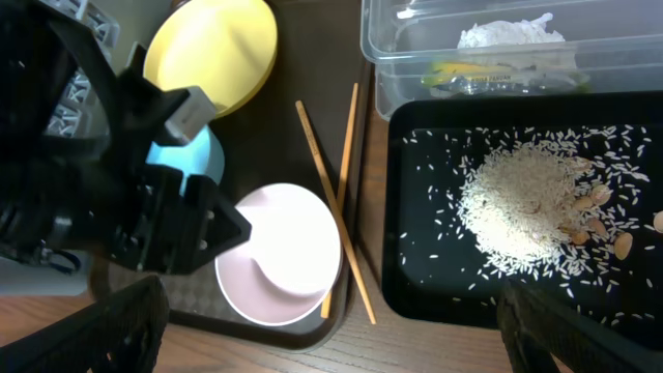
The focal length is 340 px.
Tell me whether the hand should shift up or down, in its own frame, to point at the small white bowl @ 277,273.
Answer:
Down.
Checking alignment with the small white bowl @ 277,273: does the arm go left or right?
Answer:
Left.
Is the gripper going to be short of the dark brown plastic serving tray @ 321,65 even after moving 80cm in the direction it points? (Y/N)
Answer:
N.
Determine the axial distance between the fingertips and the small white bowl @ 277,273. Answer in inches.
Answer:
Around 7.6in.
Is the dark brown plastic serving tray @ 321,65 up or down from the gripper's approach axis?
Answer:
Up.
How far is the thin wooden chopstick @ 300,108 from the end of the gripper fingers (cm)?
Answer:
Around 30.0cm.
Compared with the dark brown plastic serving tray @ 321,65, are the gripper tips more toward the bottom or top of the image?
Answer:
Bottom.
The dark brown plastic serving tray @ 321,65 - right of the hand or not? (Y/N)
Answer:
N.
